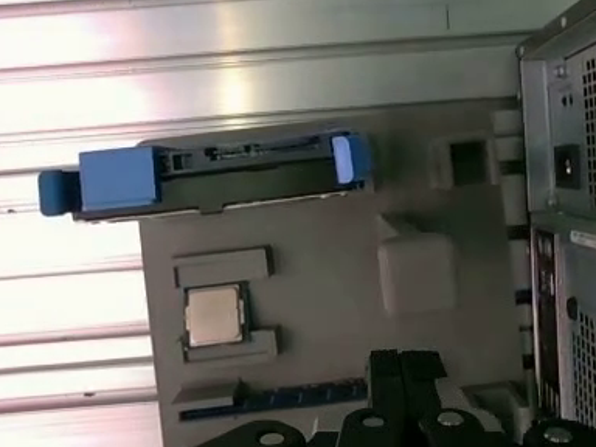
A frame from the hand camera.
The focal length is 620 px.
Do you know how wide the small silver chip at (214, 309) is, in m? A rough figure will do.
0.03 m.
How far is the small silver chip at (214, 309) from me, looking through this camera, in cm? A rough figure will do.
36 cm.
